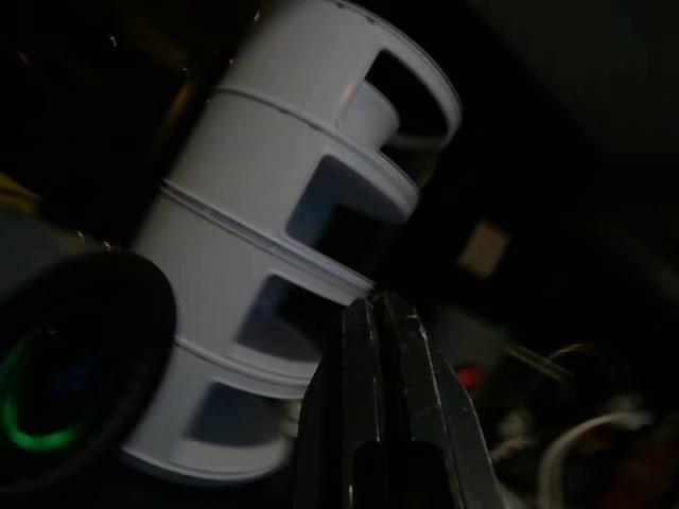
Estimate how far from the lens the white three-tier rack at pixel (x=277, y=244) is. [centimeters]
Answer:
36.3 cm
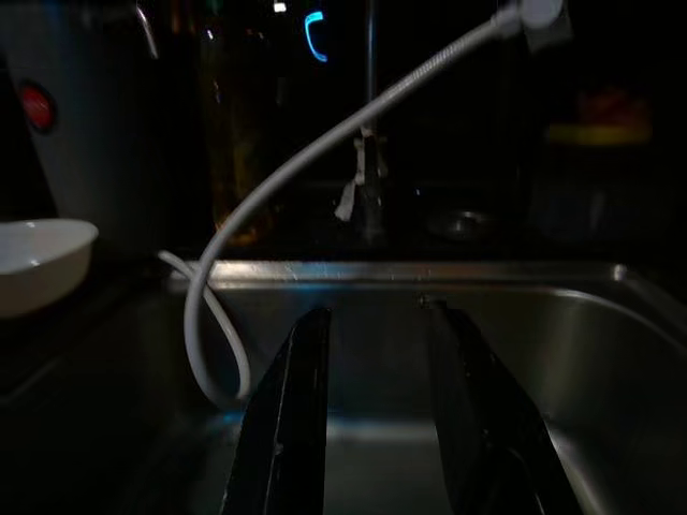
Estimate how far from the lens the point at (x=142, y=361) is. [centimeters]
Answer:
43.5 cm
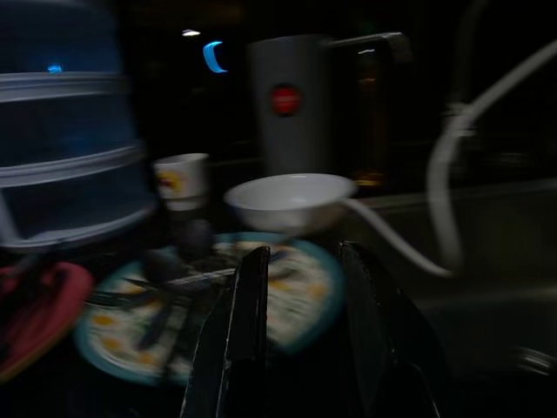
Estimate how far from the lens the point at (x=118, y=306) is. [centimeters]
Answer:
29.0 cm
